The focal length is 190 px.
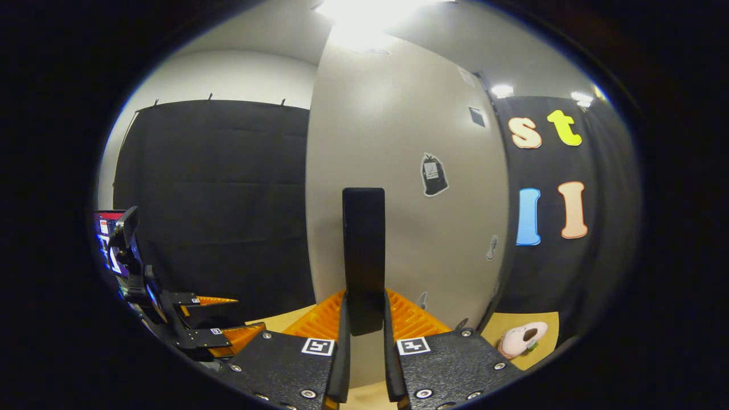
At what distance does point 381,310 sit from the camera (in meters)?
0.121

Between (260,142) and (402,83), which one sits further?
(260,142)

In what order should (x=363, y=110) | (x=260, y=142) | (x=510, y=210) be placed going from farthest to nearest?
1. (x=260, y=142)
2. (x=510, y=210)
3. (x=363, y=110)

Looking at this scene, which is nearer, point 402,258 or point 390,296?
point 390,296

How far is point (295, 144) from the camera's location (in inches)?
38.38

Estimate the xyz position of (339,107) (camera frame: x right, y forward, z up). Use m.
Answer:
(-0.023, 0.139, 0.103)

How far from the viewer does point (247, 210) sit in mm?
790

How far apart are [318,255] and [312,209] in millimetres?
41

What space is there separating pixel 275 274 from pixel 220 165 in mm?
718

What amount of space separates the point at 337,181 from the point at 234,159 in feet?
3.059

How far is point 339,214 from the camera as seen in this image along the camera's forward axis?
138 millimetres

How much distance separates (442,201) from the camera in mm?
191

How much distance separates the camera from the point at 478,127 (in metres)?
0.228

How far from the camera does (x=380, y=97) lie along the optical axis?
15.4 cm

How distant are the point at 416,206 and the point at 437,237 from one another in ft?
0.168

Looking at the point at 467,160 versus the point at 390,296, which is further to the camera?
the point at 467,160

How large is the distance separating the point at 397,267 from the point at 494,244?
0.215 metres

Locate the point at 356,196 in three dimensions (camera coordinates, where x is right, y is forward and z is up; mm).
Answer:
(-5, 116, 9)

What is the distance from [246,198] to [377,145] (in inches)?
34.88

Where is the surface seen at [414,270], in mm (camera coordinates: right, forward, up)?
(52, 176, -73)

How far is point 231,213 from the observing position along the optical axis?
734 mm

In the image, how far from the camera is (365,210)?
0.118 meters

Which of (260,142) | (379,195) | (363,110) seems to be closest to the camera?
(379,195)
